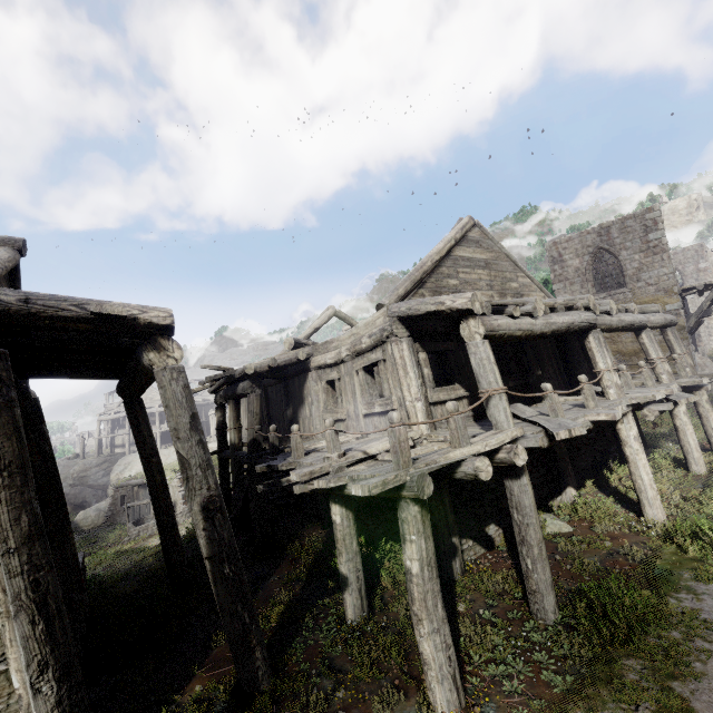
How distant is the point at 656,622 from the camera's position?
500 centimetres

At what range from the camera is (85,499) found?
1476 inches

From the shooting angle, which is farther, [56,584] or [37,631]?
[56,584]

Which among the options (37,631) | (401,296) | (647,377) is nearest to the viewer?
(37,631)

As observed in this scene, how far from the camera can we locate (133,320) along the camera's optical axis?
5.13 m

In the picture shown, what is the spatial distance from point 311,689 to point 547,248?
26.6 metres

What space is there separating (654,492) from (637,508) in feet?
3.42

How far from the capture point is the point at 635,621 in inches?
191

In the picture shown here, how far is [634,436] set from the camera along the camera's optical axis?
8.48 metres

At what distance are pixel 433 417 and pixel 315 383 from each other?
16.0 feet

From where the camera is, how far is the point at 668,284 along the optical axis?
20.1 meters

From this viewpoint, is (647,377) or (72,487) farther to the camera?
(72,487)

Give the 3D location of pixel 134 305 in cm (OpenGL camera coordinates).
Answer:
(-326, 74, -522)

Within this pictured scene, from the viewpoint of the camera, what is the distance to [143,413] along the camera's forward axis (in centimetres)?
881

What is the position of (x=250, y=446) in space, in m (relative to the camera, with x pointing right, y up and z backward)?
(-3.18, -2.68, -10.64)

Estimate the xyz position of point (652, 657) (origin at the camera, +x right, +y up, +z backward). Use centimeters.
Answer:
(369, -376, -445)

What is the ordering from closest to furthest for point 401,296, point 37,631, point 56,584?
point 37,631 < point 56,584 < point 401,296

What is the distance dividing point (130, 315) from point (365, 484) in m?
4.05

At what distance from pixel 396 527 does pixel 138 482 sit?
2546cm

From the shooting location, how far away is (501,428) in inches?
242

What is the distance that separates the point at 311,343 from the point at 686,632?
1117 centimetres

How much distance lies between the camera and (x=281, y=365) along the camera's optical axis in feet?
38.2

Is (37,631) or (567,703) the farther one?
(567,703)
